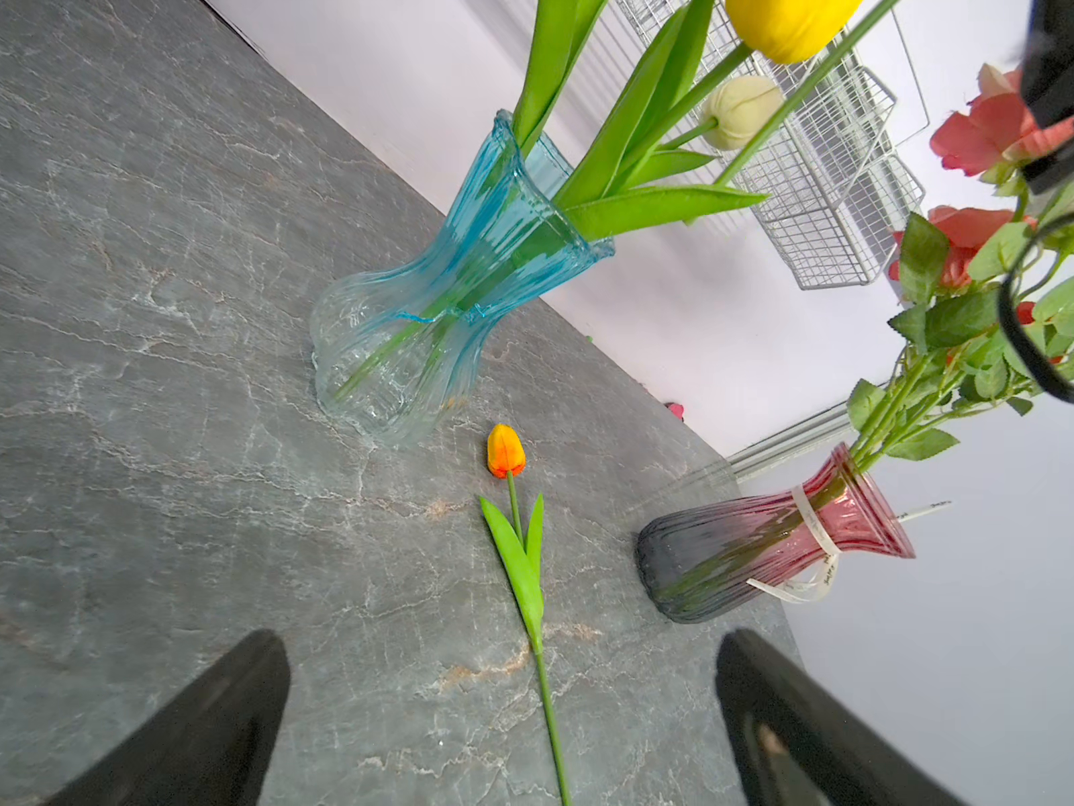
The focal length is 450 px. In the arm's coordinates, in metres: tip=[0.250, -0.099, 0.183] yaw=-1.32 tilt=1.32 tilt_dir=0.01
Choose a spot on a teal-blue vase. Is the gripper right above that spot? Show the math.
Teal-blue vase: at (401, 326)
Where the gripper would land: (209, 749)
Offset right in the picture ~ 0.003 m
Offset up in the picture ~ 0.180 m
Picture right, in the arm's axes = (cos(yaw), sin(yaw)) = (cos(-1.32), sin(-1.32)) = (0.248, -0.969)
Picture up, in the arm's axes = (-sin(yaw), cos(yaw)) = (0.969, 0.248)
Move = offset right * picture right + offset up * picture up = 0.003 * (0.248, -0.969) + 0.180 * (0.969, 0.248) = (0.175, 0.042) m
New position = tip + move = (0.250, -0.099) + (0.175, 0.042) = (0.425, -0.057) m
Length of the move = sqrt(0.175**2 + 0.042**2) = 0.180 m
Lined up (within 0.02 m)? 0.180 >= 0.02, so no
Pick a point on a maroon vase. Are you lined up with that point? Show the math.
Maroon vase: at (714, 547)
Where the gripper would land: (209, 749)
Offset right in the picture ~ 0.372 m
Offset up in the picture ~ 0.175 m
Picture right, in the arm's axes = (cos(yaw), sin(yaw)) = (cos(-1.32), sin(-1.32)) = (0.248, -0.969)
Picture up, in the arm's axes = (-sin(yaw), cos(yaw)) = (0.969, 0.248)
Move = offset right * picture right + offset up * picture up = 0.372 * (0.248, -0.969) + 0.175 * (0.969, 0.248) = (0.262, -0.317) m
New position = tip + move = (0.250, -0.099) + (0.262, -0.317) = (0.512, -0.416) m
Length of the move = sqrt(0.262**2 + (-0.317)**2) = 0.411 m
Lined up (within 0.02 m)? 0.411 >= 0.02, so no
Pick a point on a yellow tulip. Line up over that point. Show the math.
Yellow tulip: at (786, 29)
Where the gripper would land: (209, 749)
Offset right in the picture ~ 0.006 m
Offset up in the picture ~ 0.128 m
Picture right, in the arm's axes = (cos(yaw), sin(yaw)) = (cos(-1.32), sin(-1.32)) = (0.248, -0.969)
Picture up, in the arm's axes = (-sin(yaw), cos(yaw)) = (0.969, 0.248)
Move = offset right * picture right + offset up * picture up = 0.006 * (0.248, -0.969) + 0.128 * (0.969, 0.248) = (0.126, 0.026) m
New position = tip + move = (0.250, -0.099) + (0.126, 0.026) = (0.376, -0.073) m
Length of the move = sqrt(0.126**2 + 0.026**2) = 0.129 m
Lined up before moving (within 0.02 m)? 0.129 >= 0.02, so no
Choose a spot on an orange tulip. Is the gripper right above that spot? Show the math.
Orange tulip: at (504, 440)
Where the gripper would land: (209, 749)
Offset right in the picture ~ 0.144 m
Offset up in the picture ~ 0.210 m
Picture right, in the arm's axes = (cos(yaw), sin(yaw)) = (cos(-1.32), sin(-1.32)) = (0.248, -0.969)
Picture up, in the arm's axes = (-sin(yaw), cos(yaw)) = (0.969, 0.248)
Move = offset right * picture right + offset up * picture up = 0.144 * (0.248, -0.969) + 0.210 * (0.969, 0.248) = (0.239, -0.087) m
New position = tip + move = (0.250, -0.099) + (0.239, -0.087) = (0.489, -0.186) m
Length of the move = sqrt(0.239**2 + (-0.087)**2) = 0.254 m
Lined up (within 0.02 m)? 0.254 >= 0.02, so no
